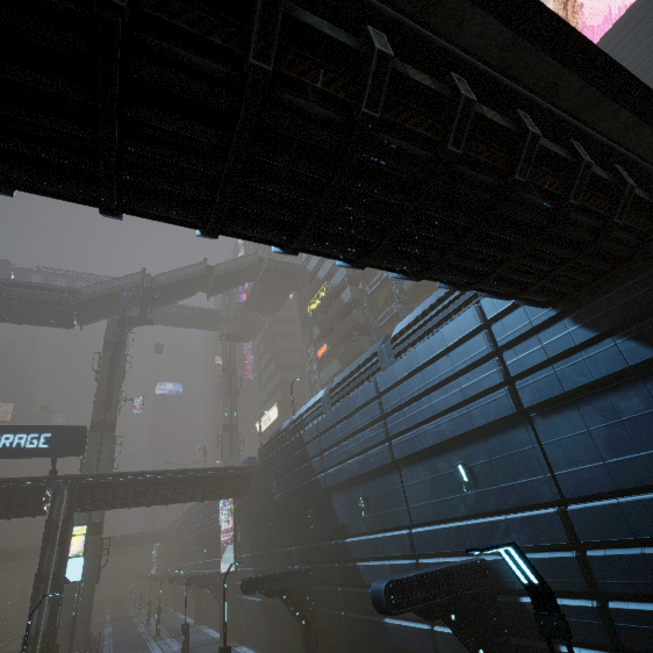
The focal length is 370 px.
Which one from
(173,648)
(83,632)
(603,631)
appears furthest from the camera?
(173,648)

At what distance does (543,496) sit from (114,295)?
133ft

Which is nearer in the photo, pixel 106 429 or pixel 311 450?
pixel 311 450

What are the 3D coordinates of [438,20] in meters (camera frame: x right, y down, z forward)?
(1.58, -4.30, 5.37)

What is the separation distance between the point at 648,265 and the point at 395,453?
991 cm

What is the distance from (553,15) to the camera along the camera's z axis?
5.54 metres

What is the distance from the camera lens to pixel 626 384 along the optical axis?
830 cm

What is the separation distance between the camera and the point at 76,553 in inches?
917

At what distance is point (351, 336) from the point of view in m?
37.9

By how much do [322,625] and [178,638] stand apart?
2559cm

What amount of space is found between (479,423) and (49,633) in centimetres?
2731

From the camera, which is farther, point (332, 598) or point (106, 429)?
point (106, 429)

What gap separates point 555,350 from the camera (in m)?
9.55

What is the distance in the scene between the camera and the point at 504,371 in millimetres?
10847

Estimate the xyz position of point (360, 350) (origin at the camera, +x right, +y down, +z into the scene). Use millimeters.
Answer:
(3246, 2305, 35368)

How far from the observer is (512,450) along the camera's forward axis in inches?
412

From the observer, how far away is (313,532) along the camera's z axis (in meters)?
20.1

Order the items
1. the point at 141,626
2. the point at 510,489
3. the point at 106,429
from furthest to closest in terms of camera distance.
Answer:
the point at 141,626, the point at 106,429, the point at 510,489

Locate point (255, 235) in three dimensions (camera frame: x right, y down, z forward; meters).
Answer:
(-1.12, -1.42, 5.83)

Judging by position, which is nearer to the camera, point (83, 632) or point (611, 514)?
point (611, 514)

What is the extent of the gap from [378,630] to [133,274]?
3852cm

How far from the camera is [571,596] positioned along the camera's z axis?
8717mm

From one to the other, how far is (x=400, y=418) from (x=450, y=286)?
7.71 m
